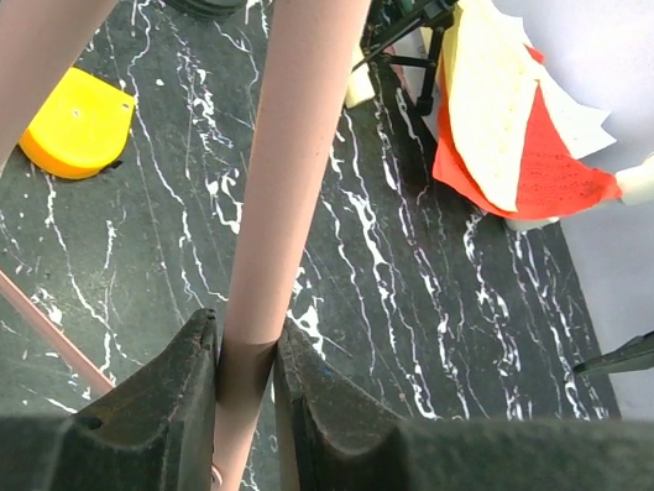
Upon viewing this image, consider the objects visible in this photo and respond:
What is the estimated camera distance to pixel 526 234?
2.154 ft

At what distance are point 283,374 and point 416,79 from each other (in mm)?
485

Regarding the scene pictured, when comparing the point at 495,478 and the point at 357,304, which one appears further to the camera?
the point at 357,304

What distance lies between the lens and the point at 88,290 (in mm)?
263

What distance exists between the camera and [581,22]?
0.730 meters

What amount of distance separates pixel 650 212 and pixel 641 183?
199 mm

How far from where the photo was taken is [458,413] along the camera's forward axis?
0.472m

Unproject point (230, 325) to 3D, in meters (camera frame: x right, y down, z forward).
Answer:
(-0.021, 0.018, 0.115)

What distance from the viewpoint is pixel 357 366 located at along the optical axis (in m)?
0.395

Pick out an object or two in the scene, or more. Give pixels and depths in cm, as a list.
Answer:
- pink leg (296, 146): 8.5 cm

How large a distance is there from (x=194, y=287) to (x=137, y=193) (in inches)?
2.53

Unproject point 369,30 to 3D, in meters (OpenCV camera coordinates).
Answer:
(0.034, -0.183, 0.469)

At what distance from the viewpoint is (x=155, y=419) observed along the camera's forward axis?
7.4 cm

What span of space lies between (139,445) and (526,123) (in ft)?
2.146

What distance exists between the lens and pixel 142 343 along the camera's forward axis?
278 millimetres

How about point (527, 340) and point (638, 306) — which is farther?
point (638, 306)

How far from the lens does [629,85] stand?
0.702 meters

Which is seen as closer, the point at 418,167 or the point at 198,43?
the point at 198,43
